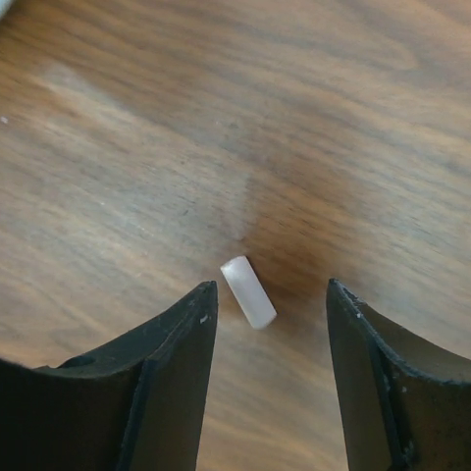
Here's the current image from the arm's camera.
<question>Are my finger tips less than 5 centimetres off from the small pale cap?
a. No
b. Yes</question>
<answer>b.</answer>
